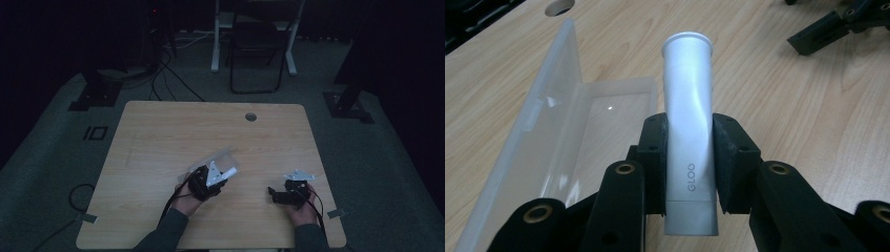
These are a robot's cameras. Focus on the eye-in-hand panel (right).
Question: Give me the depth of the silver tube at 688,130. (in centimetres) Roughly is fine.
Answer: ~9 centimetres

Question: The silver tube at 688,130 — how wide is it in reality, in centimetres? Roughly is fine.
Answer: ~2 centimetres

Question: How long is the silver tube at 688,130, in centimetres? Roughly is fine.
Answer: ~8 centimetres

